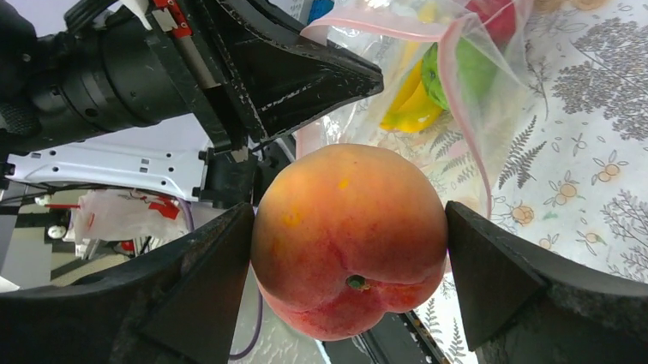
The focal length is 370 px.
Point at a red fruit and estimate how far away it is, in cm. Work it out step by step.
Pixel: (351, 235)
Opposite edges: (258, 279), (436, 195)
Span in the image = sqrt((436 - 258)**2 + (279 - 195)**2) = 197 px
Real span ~ 6.8 cm
Distance from the camera = focal length * real span / span in the image = 370 * 6.8 / 197 = 12.8 cm
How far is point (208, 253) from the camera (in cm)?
9.8
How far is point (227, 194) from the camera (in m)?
0.472
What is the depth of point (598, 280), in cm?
6.8
